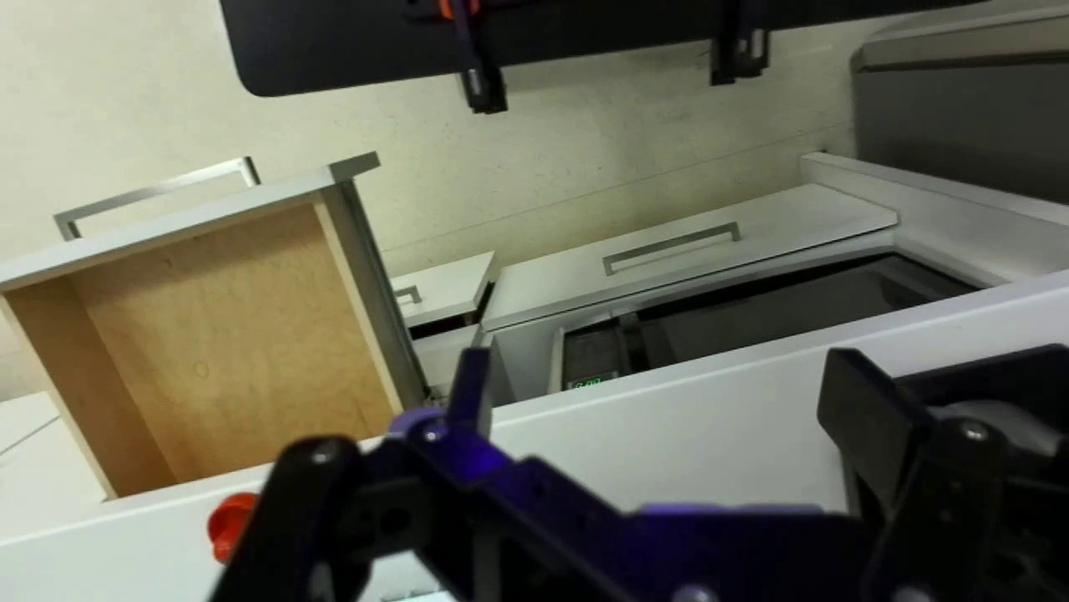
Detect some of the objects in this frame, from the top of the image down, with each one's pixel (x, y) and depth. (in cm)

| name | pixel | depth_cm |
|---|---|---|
| gray appliance | [978, 94] | 94.3 |
| white cabinet drawer | [793, 220] | 111.0 |
| white cabinet drawer | [457, 288] | 115.6 |
| built-in black oven | [748, 313] | 88.1 |
| open wooden drawer | [203, 341] | 78.8 |
| white cabinet drawer | [438, 355] | 94.1 |
| red plastic object | [225, 524] | 63.2 |

